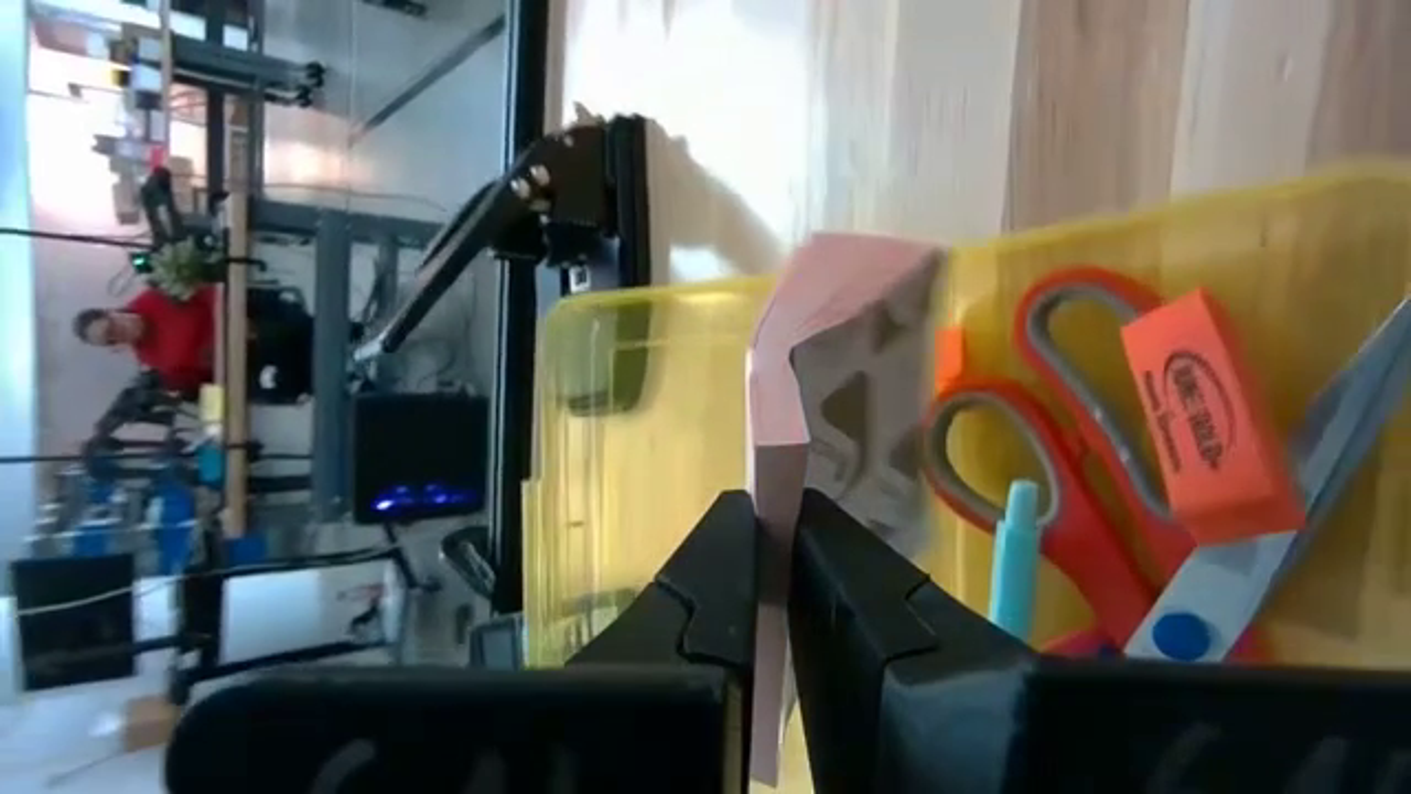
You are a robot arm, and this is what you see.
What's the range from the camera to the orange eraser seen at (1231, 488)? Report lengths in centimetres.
About 14 cm.
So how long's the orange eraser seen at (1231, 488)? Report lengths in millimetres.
About 51 mm.
